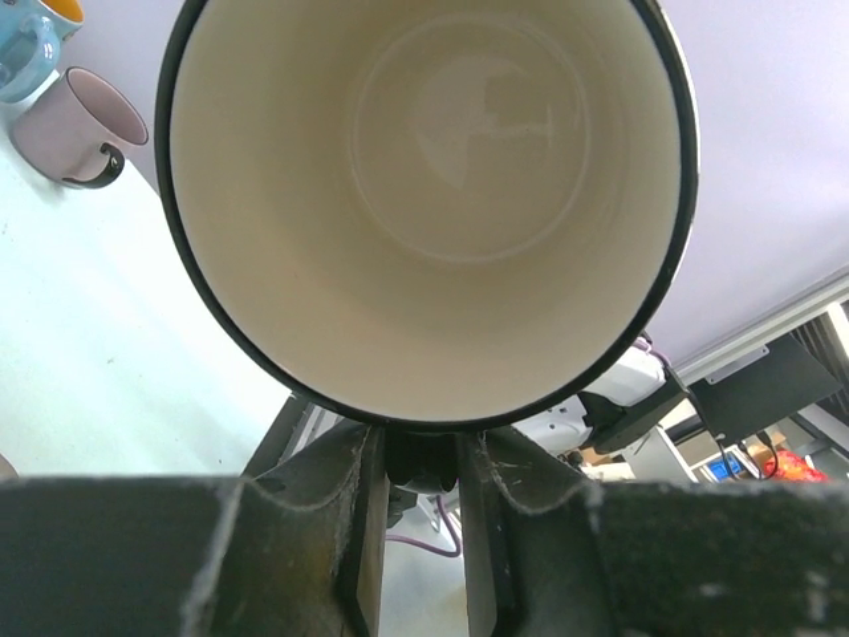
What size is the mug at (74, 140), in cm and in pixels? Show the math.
Actual size ≈ 11.7 cm
Endpoints: (42, 173), (121, 94)
Size in the image = √((121 − 42)² + (173 − 94)²) = 112 px
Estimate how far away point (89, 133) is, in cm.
49.1
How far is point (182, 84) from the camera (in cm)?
10.2
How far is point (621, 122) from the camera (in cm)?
10.8
